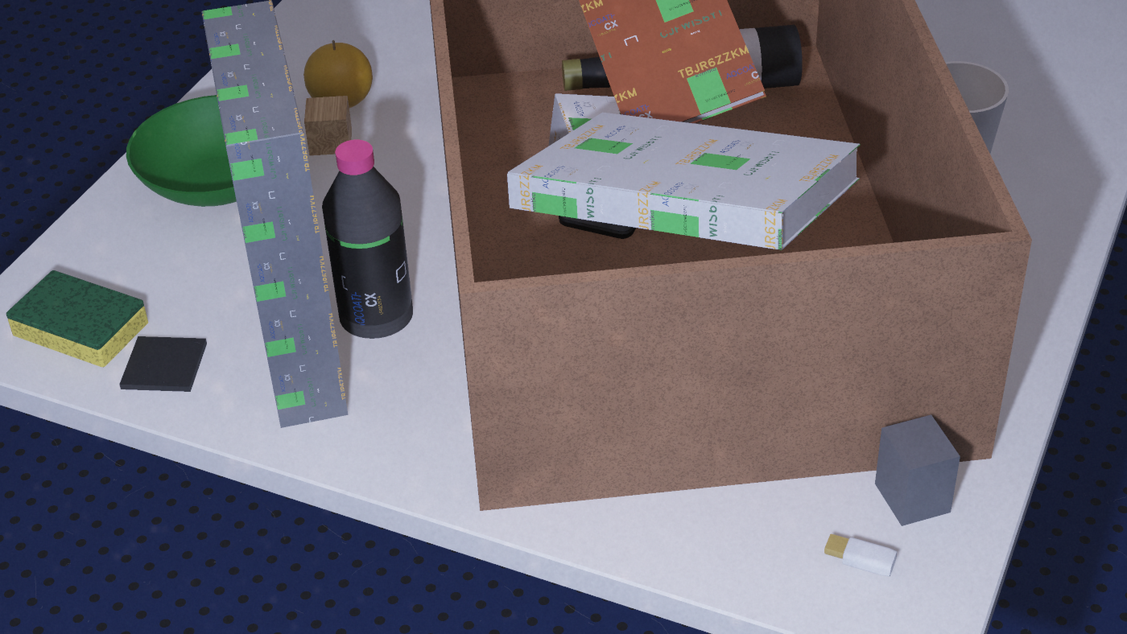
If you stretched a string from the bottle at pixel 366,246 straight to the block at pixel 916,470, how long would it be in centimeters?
47

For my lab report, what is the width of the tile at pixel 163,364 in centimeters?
6

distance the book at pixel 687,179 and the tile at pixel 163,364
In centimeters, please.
48

